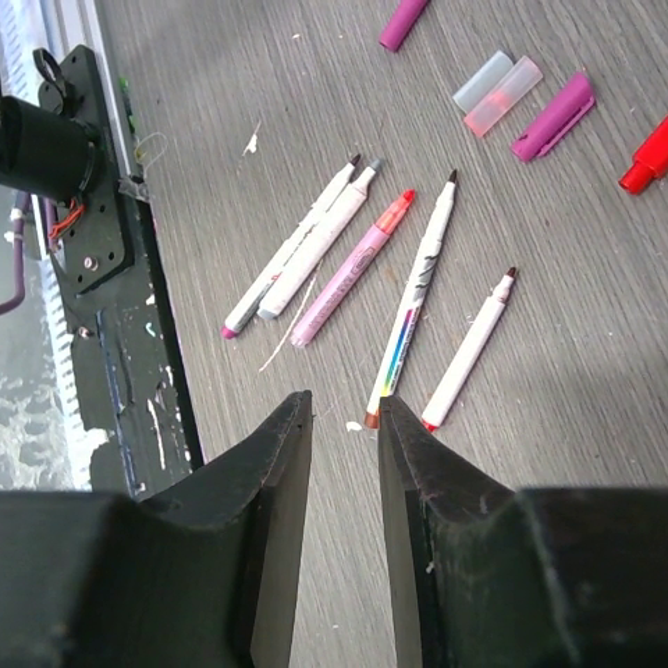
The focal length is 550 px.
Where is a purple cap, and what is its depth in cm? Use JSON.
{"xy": [574, 100], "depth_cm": 23.5}
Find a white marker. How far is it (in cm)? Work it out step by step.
Position in the image: (242, 312)
Edge pixels: (224, 337), (359, 157)
Size in pixels = √((359 − 224)² + (337 − 157)²) = 225 px
Physical size ≈ 13.3 cm
Distance = focal length × physical size / size in pixels = 550 × 13.3 / 225 = 32.5 cm
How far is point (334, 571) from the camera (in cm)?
29.5
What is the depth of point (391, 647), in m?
0.275
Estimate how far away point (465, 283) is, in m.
0.266
